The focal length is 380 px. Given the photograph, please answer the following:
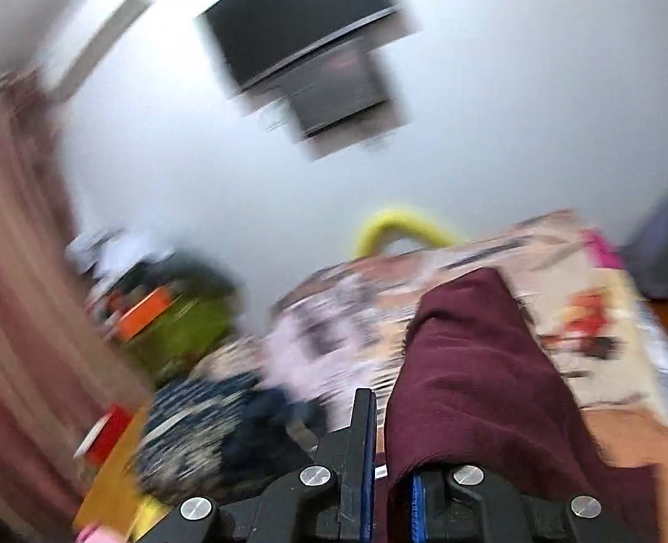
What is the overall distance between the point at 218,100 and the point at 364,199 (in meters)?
0.807

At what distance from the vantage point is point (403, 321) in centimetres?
76.9

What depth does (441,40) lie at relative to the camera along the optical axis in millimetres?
1181

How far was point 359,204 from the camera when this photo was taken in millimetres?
1598

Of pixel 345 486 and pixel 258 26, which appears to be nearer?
pixel 345 486

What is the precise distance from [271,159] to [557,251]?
1.259 m

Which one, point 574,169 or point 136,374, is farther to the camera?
point 136,374

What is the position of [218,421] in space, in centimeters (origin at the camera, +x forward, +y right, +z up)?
(49.9, -17.1, -20.9)

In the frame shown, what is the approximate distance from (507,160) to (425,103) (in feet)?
1.258

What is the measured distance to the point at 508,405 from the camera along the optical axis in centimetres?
10.8

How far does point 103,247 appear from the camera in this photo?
1695 mm

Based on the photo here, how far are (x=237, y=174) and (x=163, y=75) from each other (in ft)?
2.155

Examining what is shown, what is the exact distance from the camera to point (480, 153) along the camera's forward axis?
134.7cm

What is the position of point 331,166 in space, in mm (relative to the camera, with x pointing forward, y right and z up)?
(1550, -17, 436)

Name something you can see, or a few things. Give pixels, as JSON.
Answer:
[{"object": "maroon sleeve", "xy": [474, 380]}]

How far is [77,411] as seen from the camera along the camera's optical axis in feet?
4.918

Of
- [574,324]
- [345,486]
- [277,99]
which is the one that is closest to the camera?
[345,486]

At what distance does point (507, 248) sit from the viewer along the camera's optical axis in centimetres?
74.5
